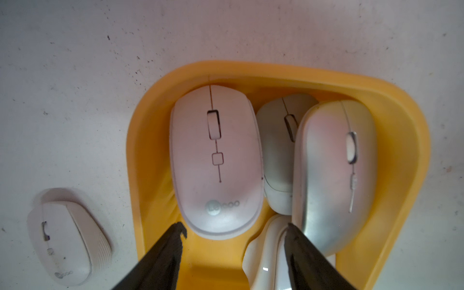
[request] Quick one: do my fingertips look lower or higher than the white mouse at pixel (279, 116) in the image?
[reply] In the image, the fingertips appear lower than the white mouse at pixel (279, 116).
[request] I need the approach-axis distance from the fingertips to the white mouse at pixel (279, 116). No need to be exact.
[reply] Around 2 in to go.
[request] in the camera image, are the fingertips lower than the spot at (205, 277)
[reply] No.
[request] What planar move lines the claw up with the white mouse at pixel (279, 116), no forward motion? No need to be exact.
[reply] Shift it 1 in right and 2 in up.
